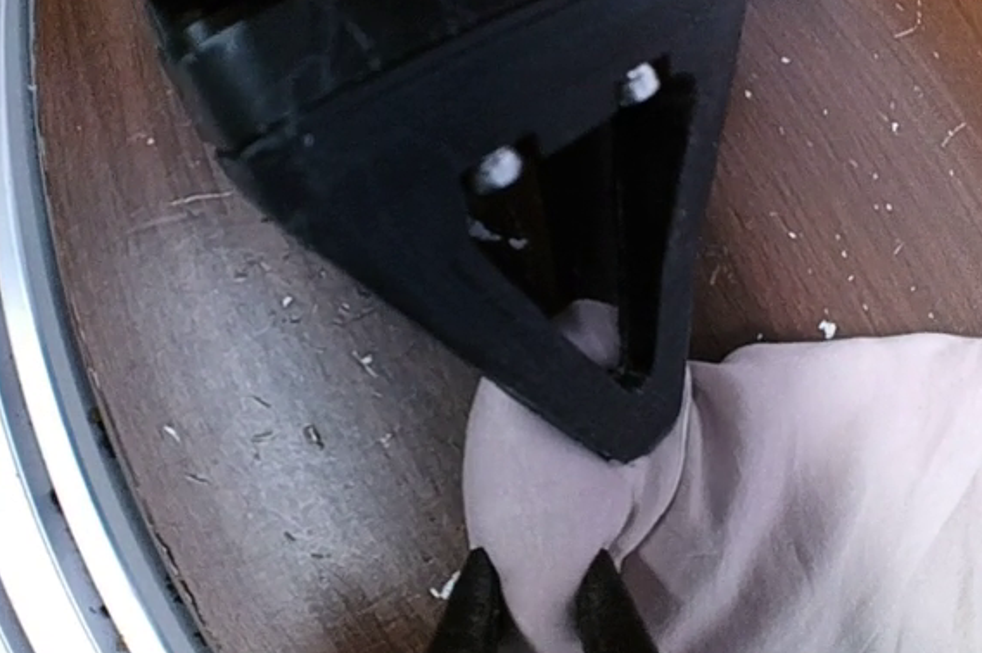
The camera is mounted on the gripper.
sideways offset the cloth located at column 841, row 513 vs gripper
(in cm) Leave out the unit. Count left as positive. -6.6
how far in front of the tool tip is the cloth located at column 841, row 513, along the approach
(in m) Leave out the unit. 0.014
